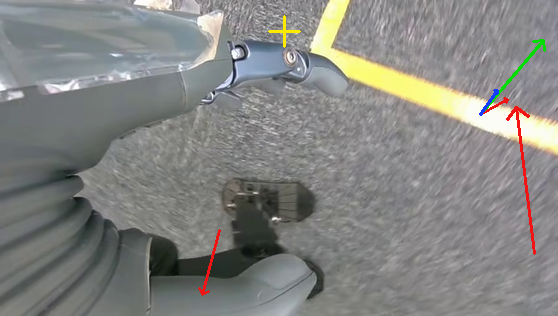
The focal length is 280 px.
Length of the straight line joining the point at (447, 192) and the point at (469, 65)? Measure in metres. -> 0.140 metres.
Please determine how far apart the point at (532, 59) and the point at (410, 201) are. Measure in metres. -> 0.186 metres.
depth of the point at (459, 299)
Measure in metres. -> 0.351 metres.
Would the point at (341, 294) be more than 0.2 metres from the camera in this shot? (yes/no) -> Yes.
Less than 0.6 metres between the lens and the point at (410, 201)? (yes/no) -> Yes.
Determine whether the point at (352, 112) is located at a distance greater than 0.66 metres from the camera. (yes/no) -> No.
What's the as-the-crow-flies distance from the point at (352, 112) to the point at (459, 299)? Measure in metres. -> 0.271 metres.
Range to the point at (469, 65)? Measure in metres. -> 0.293 metres.
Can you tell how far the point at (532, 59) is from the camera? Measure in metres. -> 0.280 metres.
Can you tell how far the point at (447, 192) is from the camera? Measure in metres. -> 0.326 metres.
